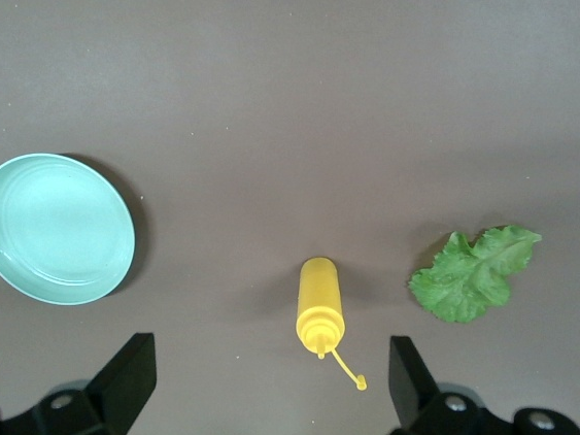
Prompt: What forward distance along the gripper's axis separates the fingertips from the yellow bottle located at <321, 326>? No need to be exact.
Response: Something like 20 centimeters.

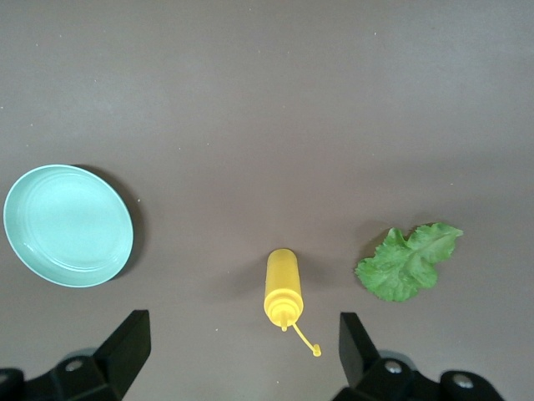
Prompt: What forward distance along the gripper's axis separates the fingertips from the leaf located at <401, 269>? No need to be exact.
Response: Something like 33 centimeters.

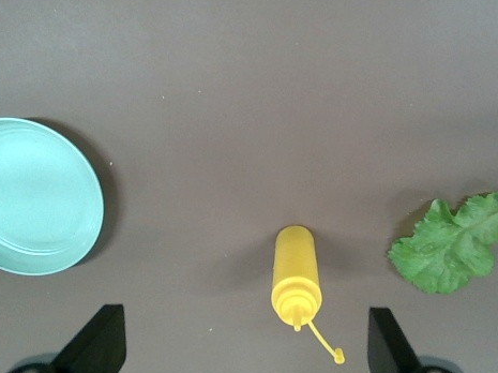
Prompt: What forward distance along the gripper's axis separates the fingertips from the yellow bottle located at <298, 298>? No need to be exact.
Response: Something like 20 centimeters.

